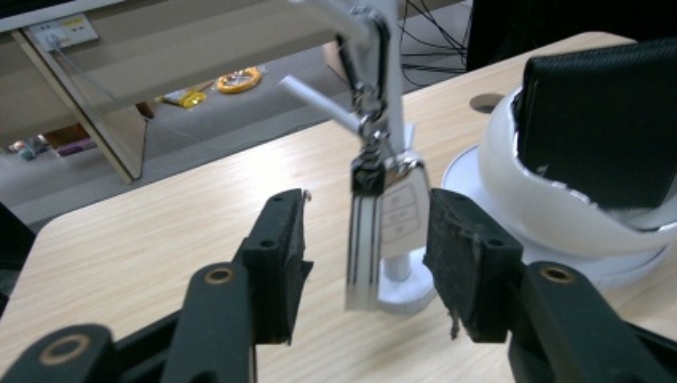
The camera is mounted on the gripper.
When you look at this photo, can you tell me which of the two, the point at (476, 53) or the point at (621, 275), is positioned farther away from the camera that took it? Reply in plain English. Comparing the point at (476, 53) with the point at (621, 275), the object at greater depth is the point at (476, 53).
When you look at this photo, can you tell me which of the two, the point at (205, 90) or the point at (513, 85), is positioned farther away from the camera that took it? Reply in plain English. Comparing the point at (205, 90) with the point at (513, 85), the object at greater depth is the point at (205, 90).
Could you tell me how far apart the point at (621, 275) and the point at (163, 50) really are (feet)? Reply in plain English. The point at (621, 275) and the point at (163, 50) sit about 5.0 ft from each other.
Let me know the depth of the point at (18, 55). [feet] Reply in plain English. The point at (18, 55) lies at roughly 3.8 ft from the camera.
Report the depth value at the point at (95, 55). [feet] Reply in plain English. The z-distance from the camera to the point at (95, 55) is 4.1 ft.
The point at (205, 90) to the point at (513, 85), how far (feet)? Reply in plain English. Going straight from the point at (205, 90) to the point at (513, 85) covers 7.0 ft.
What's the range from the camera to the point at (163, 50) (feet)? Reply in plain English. From the viewpoint of this photo, the point at (163, 50) is 4.3 ft away.
